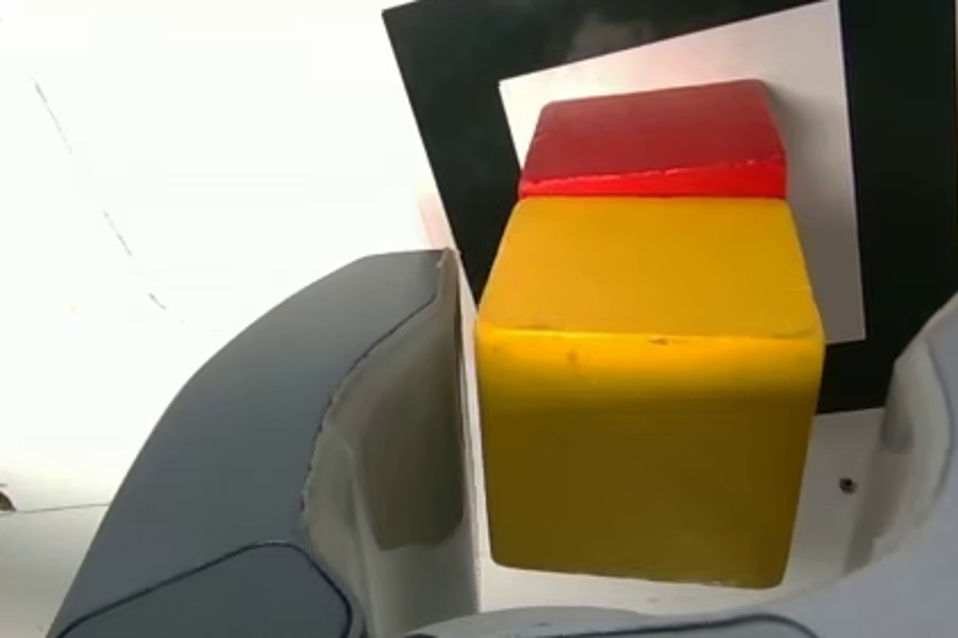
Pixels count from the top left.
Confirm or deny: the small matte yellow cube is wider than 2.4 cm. yes
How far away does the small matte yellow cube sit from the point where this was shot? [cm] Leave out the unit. 10.2
